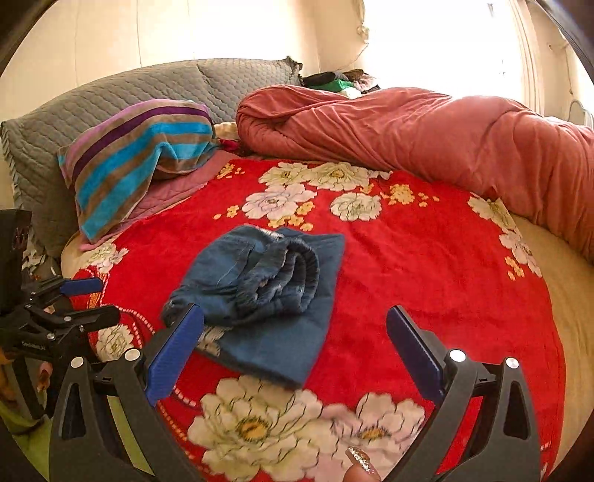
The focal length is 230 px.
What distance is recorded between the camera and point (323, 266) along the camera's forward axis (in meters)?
0.297

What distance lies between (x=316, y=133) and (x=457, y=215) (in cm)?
47.5

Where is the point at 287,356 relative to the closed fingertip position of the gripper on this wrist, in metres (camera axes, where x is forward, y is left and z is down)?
(0.066, 0.008, 0.069)

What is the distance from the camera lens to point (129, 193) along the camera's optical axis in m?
0.511

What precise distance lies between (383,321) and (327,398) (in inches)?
4.34

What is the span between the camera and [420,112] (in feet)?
1.673

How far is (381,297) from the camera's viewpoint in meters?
0.267

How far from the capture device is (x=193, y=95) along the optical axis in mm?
902

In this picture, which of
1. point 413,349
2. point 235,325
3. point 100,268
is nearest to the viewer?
point 413,349

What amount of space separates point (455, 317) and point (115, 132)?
91.0 centimetres

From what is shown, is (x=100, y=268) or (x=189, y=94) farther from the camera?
(x=189, y=94)

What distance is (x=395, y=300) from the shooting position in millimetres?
258

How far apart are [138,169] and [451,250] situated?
774 millimetres

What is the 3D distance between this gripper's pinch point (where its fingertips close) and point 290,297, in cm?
11.3

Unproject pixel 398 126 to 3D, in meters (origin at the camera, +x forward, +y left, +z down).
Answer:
(0.518, -0.286, -0.324)

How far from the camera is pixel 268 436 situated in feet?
0.472

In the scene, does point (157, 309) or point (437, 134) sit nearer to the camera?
point (157, 309)

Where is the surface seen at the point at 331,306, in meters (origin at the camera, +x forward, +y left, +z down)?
(0.253, -0.042, 0.071)

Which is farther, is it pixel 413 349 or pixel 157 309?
pixel 157 309

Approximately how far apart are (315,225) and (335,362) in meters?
0.260

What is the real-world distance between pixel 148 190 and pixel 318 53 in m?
2.803

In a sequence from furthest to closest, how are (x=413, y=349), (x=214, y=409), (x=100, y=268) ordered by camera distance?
1. (x=100, y=268)
2. (x=214, y=409)
3. (x=413, y=349)

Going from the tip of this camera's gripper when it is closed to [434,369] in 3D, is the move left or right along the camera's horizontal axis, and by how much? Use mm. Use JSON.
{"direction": "right", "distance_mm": 50}

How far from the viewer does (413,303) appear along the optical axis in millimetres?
249

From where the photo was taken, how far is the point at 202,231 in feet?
1.466

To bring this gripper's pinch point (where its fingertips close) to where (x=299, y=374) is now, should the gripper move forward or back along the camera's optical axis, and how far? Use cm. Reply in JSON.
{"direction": "forward", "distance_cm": 5.2}

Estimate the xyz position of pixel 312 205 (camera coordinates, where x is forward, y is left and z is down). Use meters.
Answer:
(0.462, -0.037, -0.080)
